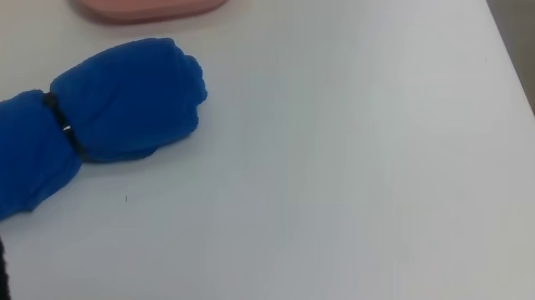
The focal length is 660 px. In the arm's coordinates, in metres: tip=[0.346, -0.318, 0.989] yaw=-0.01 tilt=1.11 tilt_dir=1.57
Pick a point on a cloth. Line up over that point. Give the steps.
Cloth: at (72, 128)
Where the gripper would land: below the image
Gap right in the image ~ -0.112 m
Gap up in the image ~ 0.196 m
Image right, in the arm's axes = (cos(yaw), sin(yaw)) = (cos(-0.01), sin(-0.01)) = (1.000, -0.010)
Image up, in the arm's axes = (-sin(yaw), cos(yaw)) = (0.010, 1.000)
Move = gap right * image right + gap up * image up = -0.112 * (1.000, -0.010) + 0.196 * (0.010, 1.000) = (-0.110, 0.197) m
Target = tip + move = (0.346, -0.318) + (-0.110, 0.197) = (0.236, -0.121) m
Length of the move = sqrt((-0.110)**2 + 0.197**2) = 0.226 m
Already lined up (within 0.02 m)? 0.226 >= 0.02, so no
